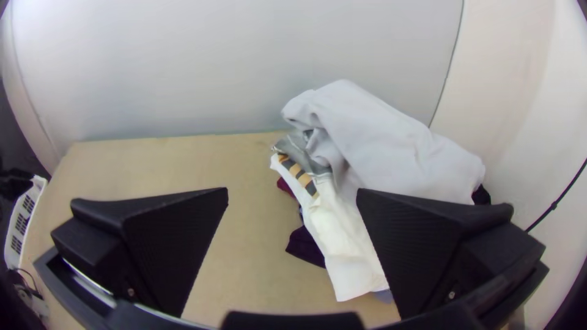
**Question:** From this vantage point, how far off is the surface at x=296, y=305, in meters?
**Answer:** Around 0.248 meters.

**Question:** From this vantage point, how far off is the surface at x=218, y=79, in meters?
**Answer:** Around 0.505 meters.

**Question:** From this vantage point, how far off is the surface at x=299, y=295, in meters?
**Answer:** Around 0.261 meters.

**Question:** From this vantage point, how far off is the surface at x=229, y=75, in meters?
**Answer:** Around 0.501 meters.

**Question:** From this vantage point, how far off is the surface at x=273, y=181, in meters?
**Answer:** Around 0.433 meters.

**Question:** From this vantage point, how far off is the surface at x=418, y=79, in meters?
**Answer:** Around 0.543 meters.

